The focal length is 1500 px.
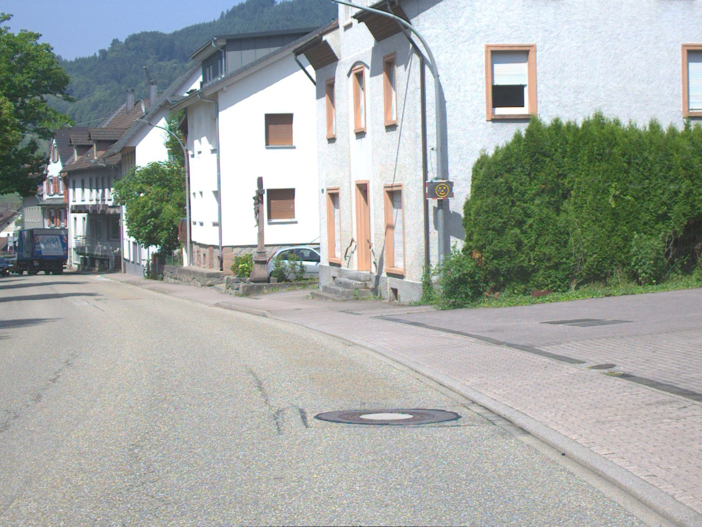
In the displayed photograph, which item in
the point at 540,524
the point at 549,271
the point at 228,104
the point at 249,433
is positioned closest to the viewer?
the point at 540,524

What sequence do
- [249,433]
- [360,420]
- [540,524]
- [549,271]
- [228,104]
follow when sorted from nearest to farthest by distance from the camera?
[540,524], [249,433], [360,420], [549,271], [228,104]

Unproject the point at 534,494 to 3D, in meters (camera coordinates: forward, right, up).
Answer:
(9.12, 1.11, -1.39)

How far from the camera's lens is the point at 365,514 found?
27.8ft

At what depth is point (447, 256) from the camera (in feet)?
116

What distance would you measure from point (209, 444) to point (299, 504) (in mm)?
2633

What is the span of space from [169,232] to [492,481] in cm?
6577

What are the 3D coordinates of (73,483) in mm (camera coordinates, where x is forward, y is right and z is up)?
(9509, -1757, -1383)

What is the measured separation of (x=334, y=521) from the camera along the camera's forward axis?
8.28 meters

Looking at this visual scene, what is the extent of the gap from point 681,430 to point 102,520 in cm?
487

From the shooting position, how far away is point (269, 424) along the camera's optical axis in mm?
12800

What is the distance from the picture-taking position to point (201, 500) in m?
8.91

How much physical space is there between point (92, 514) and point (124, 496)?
1.89 ft

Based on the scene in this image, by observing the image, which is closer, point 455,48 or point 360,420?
point 360,420

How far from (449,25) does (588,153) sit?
5.78m

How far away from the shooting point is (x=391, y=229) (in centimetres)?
3906

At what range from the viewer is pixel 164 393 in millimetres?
15238

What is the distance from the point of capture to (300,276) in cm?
5153

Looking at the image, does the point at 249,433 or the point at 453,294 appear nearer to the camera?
the point at 249,433

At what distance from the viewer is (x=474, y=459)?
10.6 m

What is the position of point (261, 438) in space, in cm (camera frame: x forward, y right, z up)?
(1169, -70, -135)

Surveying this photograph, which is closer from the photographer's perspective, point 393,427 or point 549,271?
point 393,427

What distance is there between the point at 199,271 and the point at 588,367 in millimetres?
50624
